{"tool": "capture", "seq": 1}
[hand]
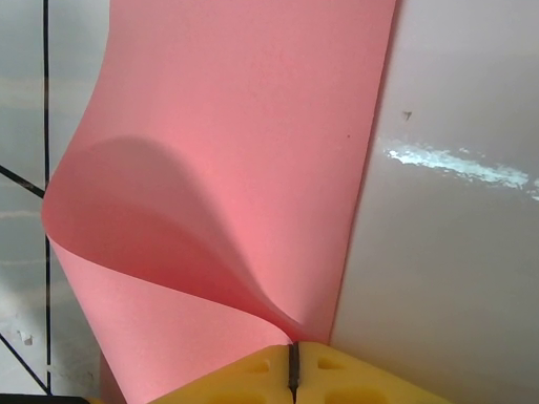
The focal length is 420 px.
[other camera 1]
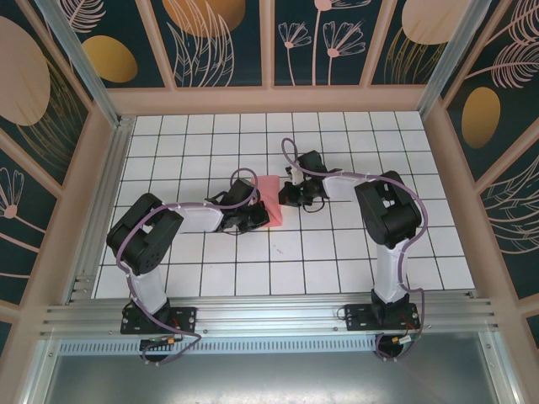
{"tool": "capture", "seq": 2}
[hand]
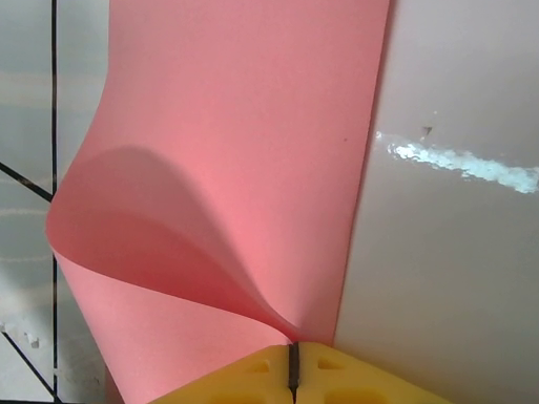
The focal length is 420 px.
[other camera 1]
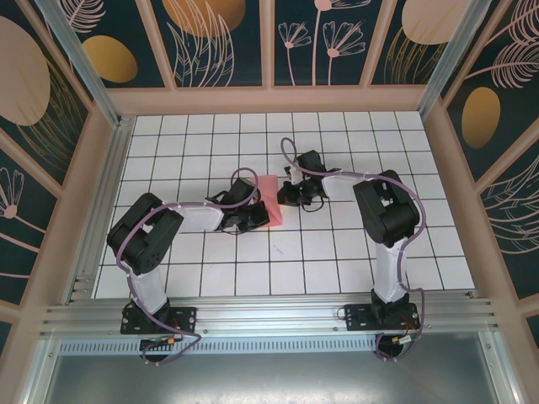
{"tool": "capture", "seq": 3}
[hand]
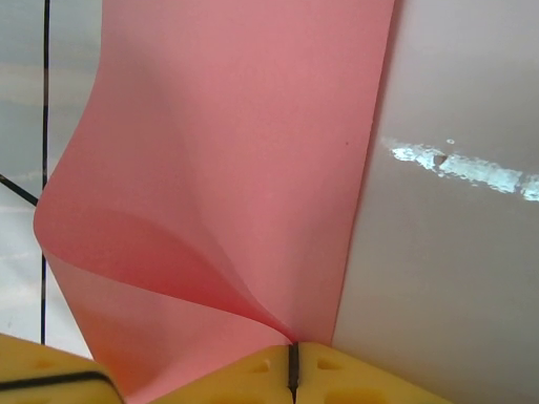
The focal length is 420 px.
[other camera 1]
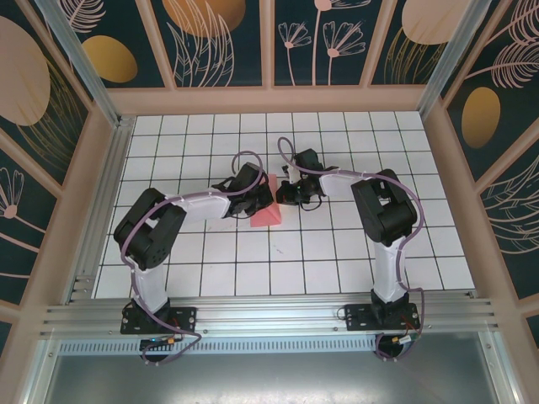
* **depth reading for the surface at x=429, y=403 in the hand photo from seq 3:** 0.063 m
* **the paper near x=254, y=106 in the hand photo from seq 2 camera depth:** 0.094 m
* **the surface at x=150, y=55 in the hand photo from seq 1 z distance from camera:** 0.115 m
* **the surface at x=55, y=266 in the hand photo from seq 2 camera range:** 0.183 m
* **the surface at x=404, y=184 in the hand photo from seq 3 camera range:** 0.075 m
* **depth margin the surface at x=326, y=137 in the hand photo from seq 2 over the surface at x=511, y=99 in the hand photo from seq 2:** 0.020 m
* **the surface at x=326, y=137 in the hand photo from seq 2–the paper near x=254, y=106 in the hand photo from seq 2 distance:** 0.020 m
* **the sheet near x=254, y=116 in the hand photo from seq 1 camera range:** 0.095 m
